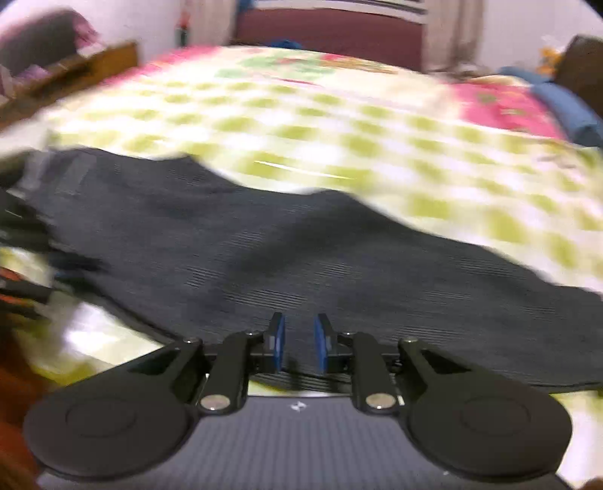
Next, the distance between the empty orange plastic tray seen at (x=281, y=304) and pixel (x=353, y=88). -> I'd need a view that shows the empty orange plastic tray, and this one doesn't.
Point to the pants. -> (x=301, y=256)
